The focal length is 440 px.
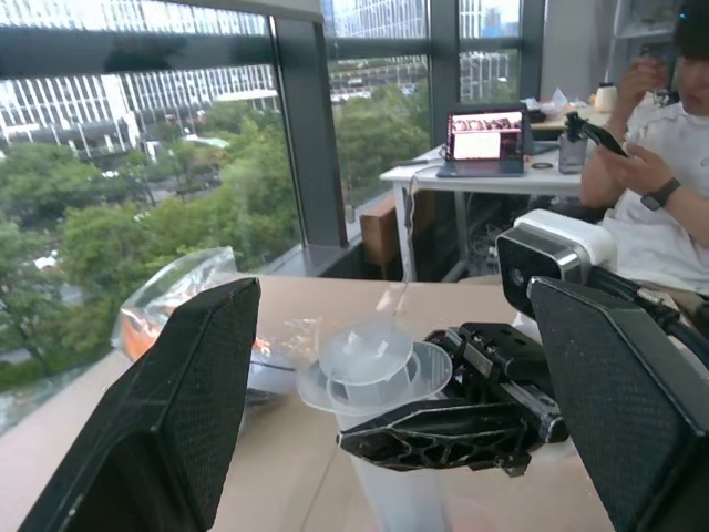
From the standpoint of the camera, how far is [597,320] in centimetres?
7.5

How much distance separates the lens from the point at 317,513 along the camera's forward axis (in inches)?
14.29

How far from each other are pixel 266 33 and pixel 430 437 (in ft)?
5.046

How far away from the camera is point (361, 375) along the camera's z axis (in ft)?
0.581

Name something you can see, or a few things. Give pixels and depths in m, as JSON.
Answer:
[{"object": "person", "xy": [665, 166], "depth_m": 0.937}]

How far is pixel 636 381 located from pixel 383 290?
62.8 centimetres

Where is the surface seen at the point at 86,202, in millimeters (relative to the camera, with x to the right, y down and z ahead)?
(-631, -156, 1026)

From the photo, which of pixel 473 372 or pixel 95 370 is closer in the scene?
pixel 473 372

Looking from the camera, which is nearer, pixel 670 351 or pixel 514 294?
pixel 670 351

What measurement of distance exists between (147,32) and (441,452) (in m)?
1.259

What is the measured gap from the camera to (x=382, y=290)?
69.4 cm

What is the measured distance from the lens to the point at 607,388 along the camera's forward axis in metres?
0.073

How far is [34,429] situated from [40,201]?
0.646m

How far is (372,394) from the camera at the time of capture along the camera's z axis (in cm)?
17.2

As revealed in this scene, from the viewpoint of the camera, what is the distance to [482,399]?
0.195 meters

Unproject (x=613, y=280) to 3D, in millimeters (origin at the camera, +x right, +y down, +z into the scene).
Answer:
(106, 5, 178)

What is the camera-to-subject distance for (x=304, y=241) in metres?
1.723

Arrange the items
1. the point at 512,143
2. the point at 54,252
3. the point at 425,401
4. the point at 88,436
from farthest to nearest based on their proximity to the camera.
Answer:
the point at 512,143
the point at 54,252
the point at 425,401
the point at 88,436
